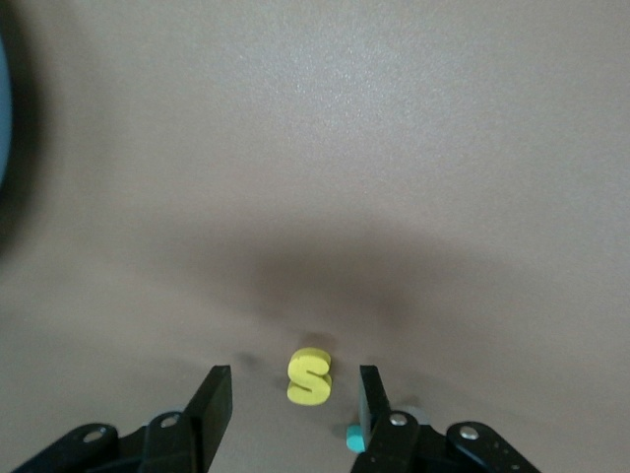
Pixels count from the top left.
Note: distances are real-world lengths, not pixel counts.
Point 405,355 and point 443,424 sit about 40 mm from each other.
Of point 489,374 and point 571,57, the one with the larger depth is point 489,374.
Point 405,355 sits 173 mm from the camera.
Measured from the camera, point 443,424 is 178 mm away.
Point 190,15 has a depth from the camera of 152 mm.
